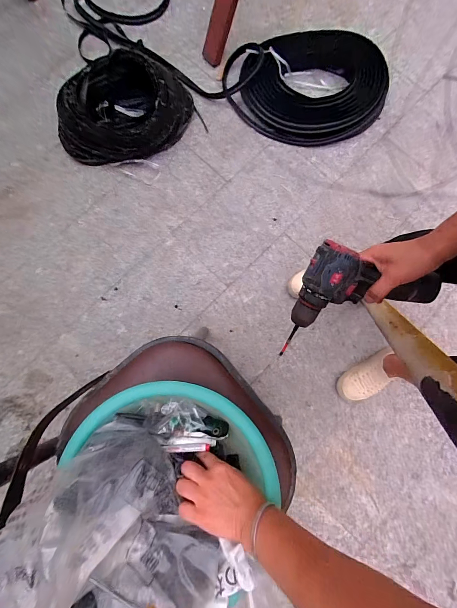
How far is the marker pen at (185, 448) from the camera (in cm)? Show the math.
Opposite edges: (166, 449), (209, 447)
Actual size parallel to the image plane ≈ 7.1 cm
Size in the image = √((209 - 166)² + (449 - 447)²) = 43 px
Focal length ≈ 280 px
Depth = focal length × actual size / size in the image = 280 × 7.1 / 43 = 46.2 cm
